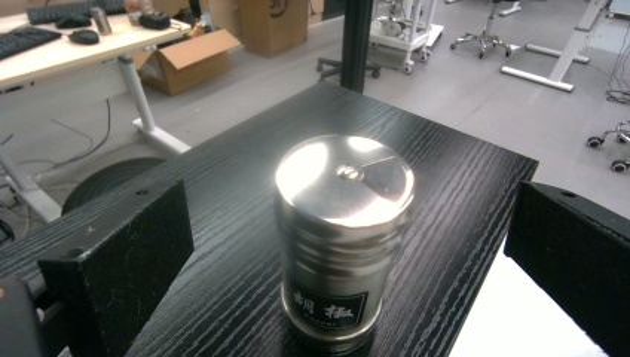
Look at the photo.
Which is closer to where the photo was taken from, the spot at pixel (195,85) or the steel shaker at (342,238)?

Of the spot at pixel (195,85) and the steel shaker at (342,238), the camera is closer to the steel shaker at (342,238).

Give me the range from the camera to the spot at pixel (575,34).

The spot at pixel (575,34) is at a depth of 2119 mm.

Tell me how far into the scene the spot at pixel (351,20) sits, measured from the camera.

The depth of the spot at pixel (351,20) is 1150 mm.

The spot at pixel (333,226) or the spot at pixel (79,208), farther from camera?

Checking the spot at pixel (333,226) against the spot at pixel (79,208), the farther from the camera turns out to be the spot at pixel (79,208).

